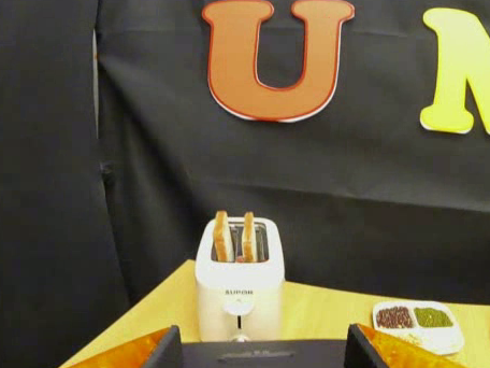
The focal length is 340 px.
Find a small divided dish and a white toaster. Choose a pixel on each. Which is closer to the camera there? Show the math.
Small divided dish: pixel (437, 339), depth ≈ 48.6 cm
White toaster: pixel (238, 285), depth ≈ 42.2 cm
Compare the depths: 42.2 < 48.6
Closer: white toaster
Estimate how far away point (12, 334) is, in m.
0.587
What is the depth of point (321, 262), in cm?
76.0
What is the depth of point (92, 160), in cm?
73.7
